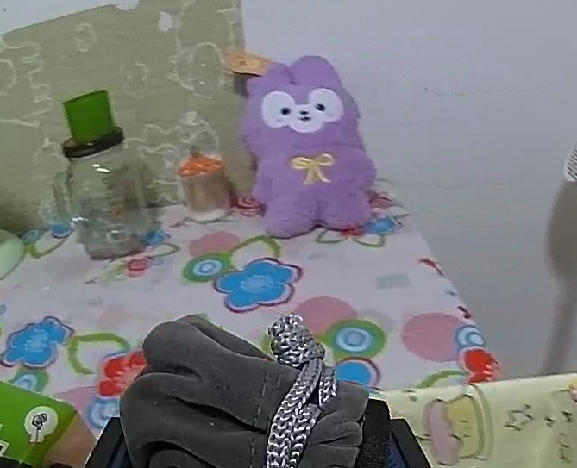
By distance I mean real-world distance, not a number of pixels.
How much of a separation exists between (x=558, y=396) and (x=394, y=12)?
549 mm

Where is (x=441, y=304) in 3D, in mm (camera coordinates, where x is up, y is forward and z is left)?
(-59, 448, -133)

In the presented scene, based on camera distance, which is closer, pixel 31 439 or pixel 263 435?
pixel 263 435

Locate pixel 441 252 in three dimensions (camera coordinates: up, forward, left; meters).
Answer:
(-0.026, 0.789, -0.233)

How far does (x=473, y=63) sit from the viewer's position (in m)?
0.669

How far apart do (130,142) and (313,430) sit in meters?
0.642

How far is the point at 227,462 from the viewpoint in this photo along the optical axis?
96mm

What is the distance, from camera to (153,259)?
1.895 ft

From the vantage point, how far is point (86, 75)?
63.6 centimetres

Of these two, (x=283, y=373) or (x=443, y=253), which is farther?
(x=443, y=253)

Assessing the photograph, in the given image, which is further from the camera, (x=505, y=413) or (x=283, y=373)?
(x=505, y=413)

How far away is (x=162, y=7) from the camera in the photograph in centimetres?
60.9

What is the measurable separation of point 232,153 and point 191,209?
10.0 centimetres

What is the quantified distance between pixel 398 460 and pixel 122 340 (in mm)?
390

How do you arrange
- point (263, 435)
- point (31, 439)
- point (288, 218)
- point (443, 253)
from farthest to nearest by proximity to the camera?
point (443, 253), point (288, 218), point (31, 439), point (263, 435)

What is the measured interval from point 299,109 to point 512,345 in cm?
59.0

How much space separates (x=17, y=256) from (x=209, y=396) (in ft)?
2.026

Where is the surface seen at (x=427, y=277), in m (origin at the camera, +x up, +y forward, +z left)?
(-0.039, 0.487, -0.130)

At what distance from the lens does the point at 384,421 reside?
0.345 feet

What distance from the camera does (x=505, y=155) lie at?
2.388 ft

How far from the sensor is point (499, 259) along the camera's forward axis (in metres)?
0.802

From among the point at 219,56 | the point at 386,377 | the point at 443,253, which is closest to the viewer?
the point at 386,377

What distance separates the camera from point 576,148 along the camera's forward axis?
0.639 m
